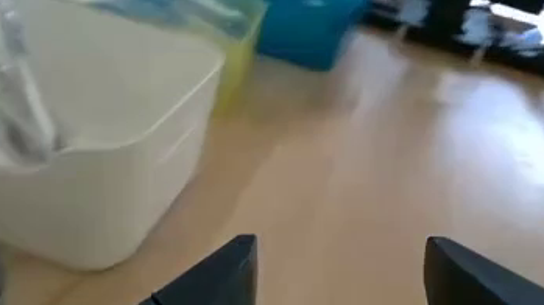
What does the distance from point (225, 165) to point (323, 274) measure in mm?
113

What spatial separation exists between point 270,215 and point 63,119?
0.535 ft

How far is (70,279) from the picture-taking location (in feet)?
0.828

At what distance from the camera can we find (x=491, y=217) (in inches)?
14.39

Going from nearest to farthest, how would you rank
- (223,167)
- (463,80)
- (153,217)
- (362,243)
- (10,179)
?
(10,179) < (153,217) < (362,243) < (223,167) < (463,80)

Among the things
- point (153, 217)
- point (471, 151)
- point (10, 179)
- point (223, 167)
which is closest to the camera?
point (10, 179)

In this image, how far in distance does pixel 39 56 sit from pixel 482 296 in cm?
34.6

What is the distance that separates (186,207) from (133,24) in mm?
122

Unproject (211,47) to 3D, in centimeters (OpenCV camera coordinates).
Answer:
(-3.7, -6.5, 31.8)

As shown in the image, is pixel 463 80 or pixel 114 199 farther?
pixel 463 80

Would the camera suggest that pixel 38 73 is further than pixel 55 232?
Yes

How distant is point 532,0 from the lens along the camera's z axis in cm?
95.1

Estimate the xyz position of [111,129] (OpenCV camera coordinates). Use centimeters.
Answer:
(-11.3, -1.6, 36.1)

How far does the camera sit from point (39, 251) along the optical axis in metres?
0.258

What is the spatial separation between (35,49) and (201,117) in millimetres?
137

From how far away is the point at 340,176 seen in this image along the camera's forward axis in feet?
1.228

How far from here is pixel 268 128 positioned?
415 mm

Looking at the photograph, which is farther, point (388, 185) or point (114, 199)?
point (388, 185)

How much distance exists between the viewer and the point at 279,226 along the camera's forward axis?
12.35 inches

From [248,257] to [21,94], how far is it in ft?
0.809

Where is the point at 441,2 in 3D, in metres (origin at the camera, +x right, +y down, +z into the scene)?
(0.226, -0.199, 0.666)

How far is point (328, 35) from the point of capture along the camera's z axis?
509 mm

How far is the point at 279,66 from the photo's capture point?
20.68 inches
